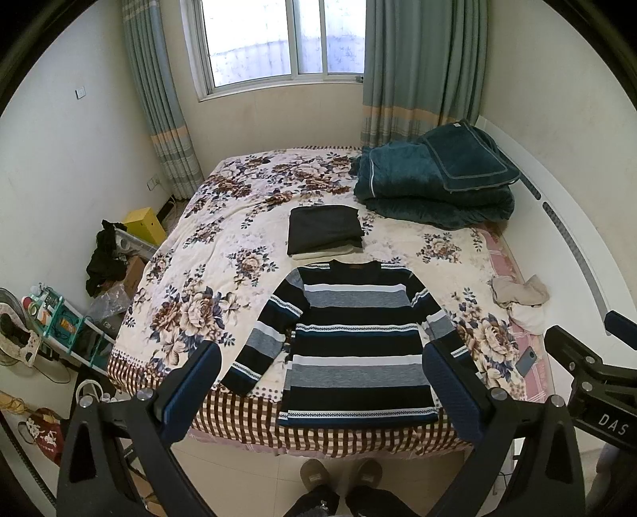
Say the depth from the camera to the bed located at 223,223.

The z-distance from the camera to the bed located at 223,223 is 103.9 cm.

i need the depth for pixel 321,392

Pixel 321,392 is at a depth of 57.5 cm.

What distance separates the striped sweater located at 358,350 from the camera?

The camera is separated from the striped sweater located at 358,350 by 65.1 cm.

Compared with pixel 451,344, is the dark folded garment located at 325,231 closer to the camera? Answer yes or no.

no

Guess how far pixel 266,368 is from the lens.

Relative to the camera, pixel 266,368 sits at a depth of 63.0 cm.

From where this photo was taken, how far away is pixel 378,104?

From where the picture was taken, pixel 378,104 is about 125.0 cm away.

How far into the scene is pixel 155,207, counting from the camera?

The z-distance from the camera to pixel 155,207 is 169.4 cm.

